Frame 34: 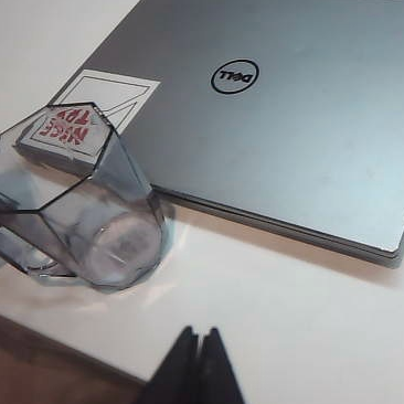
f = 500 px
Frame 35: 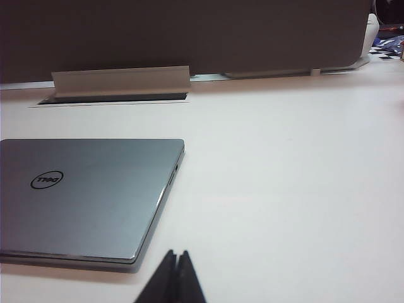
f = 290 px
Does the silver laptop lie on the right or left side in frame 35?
Left.

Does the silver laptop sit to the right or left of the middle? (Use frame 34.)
Right.

